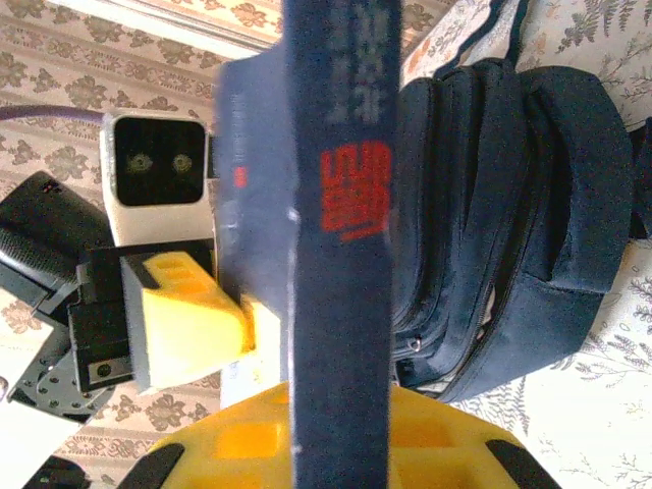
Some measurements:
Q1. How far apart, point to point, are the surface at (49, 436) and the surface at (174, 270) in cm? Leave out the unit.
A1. 23.9

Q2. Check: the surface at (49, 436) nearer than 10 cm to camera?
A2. nope

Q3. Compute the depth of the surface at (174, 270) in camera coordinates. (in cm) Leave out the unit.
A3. 15.3

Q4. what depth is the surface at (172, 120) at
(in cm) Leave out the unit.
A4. 18.3

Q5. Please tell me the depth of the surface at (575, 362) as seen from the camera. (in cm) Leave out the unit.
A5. 27.2

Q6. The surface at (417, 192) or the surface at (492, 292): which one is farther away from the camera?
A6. surface at (417, 192)

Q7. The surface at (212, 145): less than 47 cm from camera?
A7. yep

